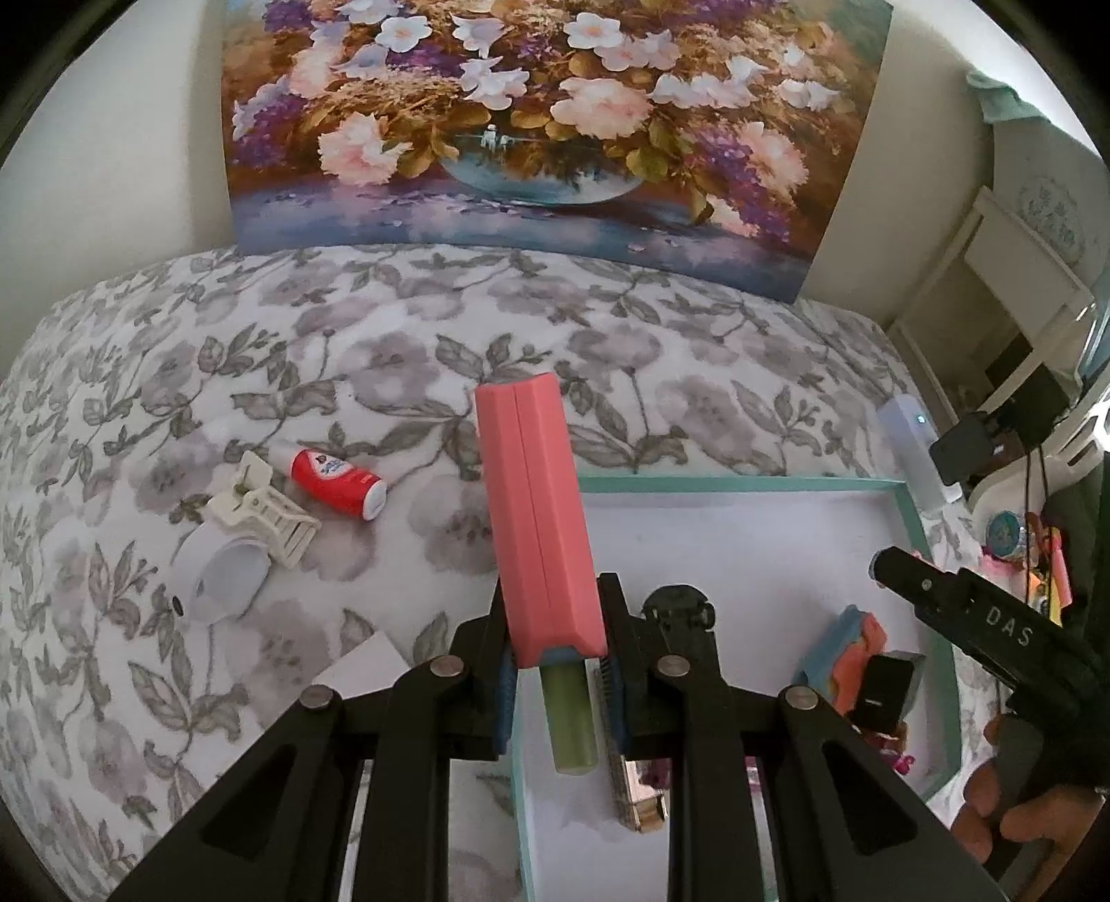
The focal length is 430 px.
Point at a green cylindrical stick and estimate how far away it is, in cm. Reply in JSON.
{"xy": [571, 719], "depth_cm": 9.0}
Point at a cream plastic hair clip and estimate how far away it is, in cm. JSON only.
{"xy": [268, 517], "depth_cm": 16.7}
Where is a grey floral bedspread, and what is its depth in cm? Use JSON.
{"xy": [389, 346], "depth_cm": 26.9}
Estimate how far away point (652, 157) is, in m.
0.280
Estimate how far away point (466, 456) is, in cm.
23.5
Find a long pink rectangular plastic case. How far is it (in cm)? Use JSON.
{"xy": [538, 521], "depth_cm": 9.4}
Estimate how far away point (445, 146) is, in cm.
26.9
